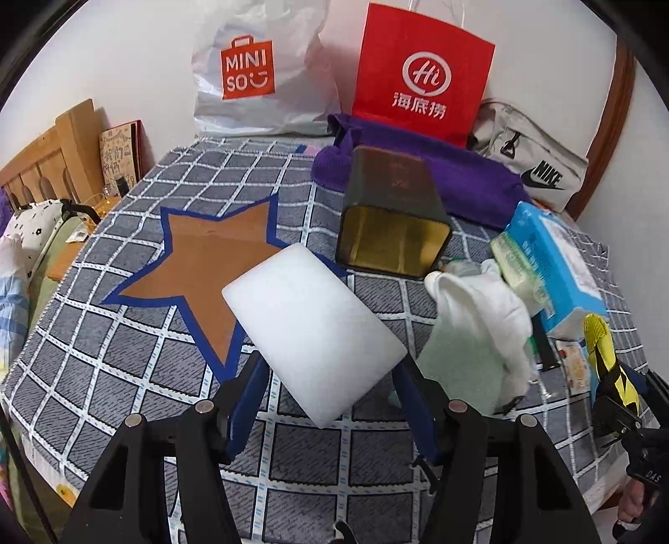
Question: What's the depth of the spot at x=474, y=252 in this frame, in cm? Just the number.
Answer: 24.6

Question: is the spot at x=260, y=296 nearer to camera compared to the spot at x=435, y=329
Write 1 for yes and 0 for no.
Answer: 1

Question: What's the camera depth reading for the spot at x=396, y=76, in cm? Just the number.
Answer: 30.7

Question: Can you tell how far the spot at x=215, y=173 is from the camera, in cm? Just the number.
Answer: 27.6

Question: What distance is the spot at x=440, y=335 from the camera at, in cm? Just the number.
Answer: 13.1

